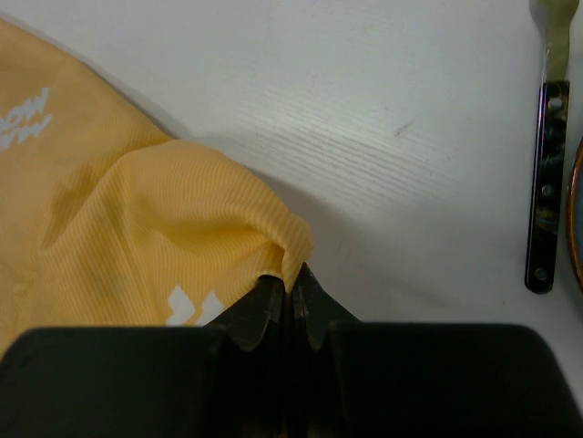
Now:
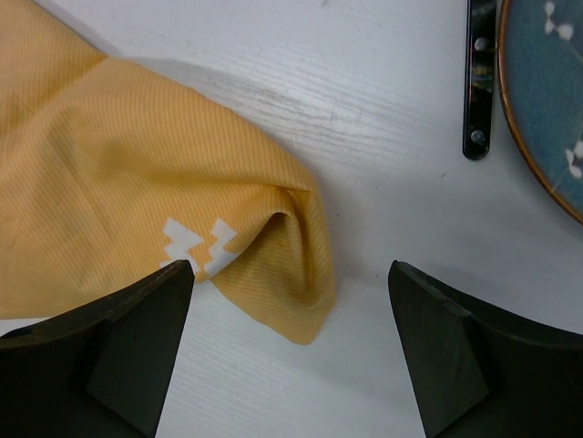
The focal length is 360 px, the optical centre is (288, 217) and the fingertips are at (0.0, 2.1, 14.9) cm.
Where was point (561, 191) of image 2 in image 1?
out of view
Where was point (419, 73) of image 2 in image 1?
[485, 206]
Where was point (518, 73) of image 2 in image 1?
out of view
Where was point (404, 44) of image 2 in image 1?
[473, 178]
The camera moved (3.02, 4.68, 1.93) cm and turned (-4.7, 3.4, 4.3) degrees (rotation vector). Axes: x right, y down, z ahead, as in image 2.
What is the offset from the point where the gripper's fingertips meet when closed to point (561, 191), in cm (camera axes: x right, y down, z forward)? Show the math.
Same point in image 1: out of view, so can't triangulate
Depth by eye: about 17.2 cm
Right of the camera: about 13.3 cm
Down from the camera: about -1.3 cm
From the fingertips = (right, down, depth) - fingertips = (13.3, -1.3, 17.2) - (0.0, 2.1, 14.9) = (13.3, -3.4, 2.3) cm
Between the fingers? no
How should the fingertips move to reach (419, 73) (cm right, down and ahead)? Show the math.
Same point in image 1: (485, 206)
Lens distortion: small
Without the rotation = (485, 206) rotated by (4.7, -3.4, -4.3) degrees = (457, 163)
Shift in y = 163 - 73 = 90 px
Pixels from centre = 163 - 217 = -54 px
Depth = (focal length * move down - pixels from centre * move ahead) / shift = (360 * 4.68 - (-54) * 1.93) / 90 = (1684.8 - (-104.22)) / 90 = 1789.02 / 90 = 19.9 cm
Right of the camera = (x - centre x) * depth / focal length = (419 - 288) * 19.9 / 360 = 7.2 cm
Down from the camera = (y - centre y) * depth / focal length = (73 - 217) * 19.9 / 360 = -8.0 cm
From the fingertips = (right, down, depth) - fingertips = (7.2, -8.0, 19.9) - (0.0, 2.1, 14.9) = (7.2, -10.1, 5.0) cm
Between the fingers? no
